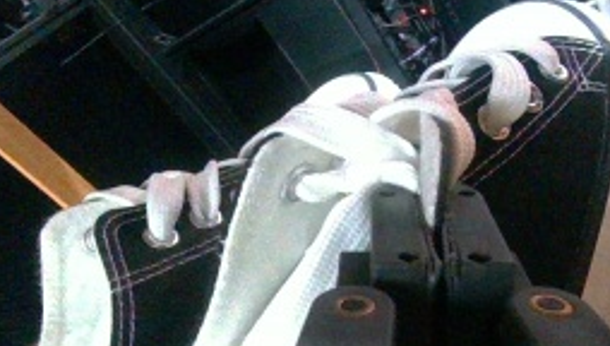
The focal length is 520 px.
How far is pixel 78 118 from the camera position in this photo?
1.132 metres

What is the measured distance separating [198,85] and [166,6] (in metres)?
0.197

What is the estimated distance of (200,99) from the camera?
51.16 inches

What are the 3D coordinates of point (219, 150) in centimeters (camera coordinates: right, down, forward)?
(-20.6, -5.5, 133.8)

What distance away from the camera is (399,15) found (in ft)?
4.741

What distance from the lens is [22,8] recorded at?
1144mm

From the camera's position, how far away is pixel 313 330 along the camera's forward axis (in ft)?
0.221

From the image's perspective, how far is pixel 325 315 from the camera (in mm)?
70

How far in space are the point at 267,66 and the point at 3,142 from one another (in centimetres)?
115.2

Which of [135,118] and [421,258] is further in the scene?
[135,118]

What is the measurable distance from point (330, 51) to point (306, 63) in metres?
0.081

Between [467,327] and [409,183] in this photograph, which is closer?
[467,327]

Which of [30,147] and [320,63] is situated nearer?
[30,147]

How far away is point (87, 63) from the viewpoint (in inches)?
46.62

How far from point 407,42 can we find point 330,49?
0.712 ft

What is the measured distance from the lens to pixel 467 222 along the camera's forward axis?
8.9 centimetres

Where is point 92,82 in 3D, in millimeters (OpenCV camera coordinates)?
(-444, -189, 1178)
